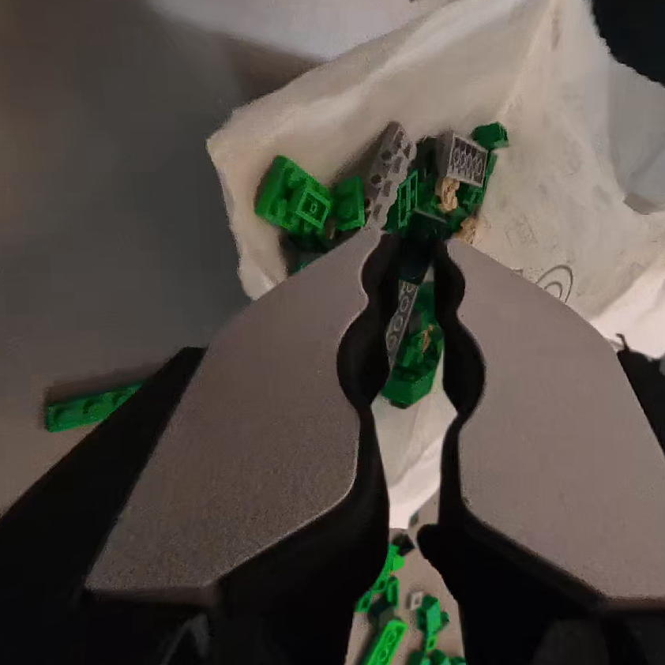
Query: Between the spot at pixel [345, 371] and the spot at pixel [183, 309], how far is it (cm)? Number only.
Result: 13.3
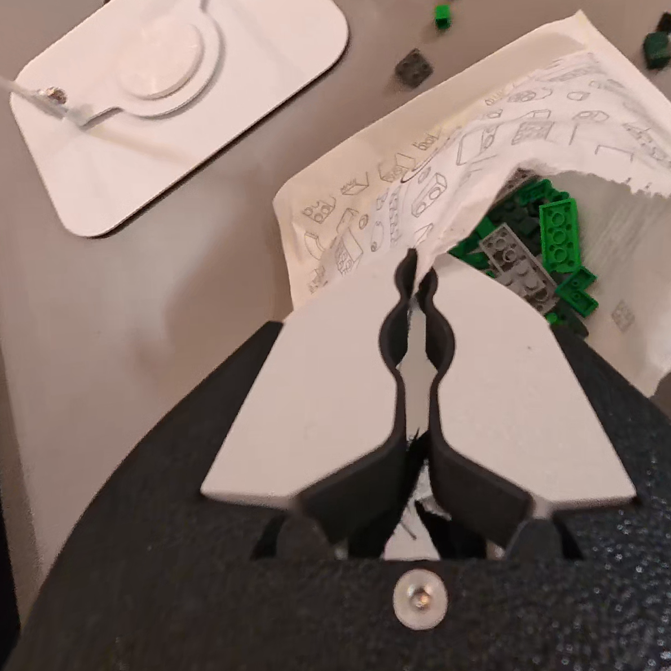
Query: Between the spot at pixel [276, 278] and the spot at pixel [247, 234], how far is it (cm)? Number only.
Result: 3.5
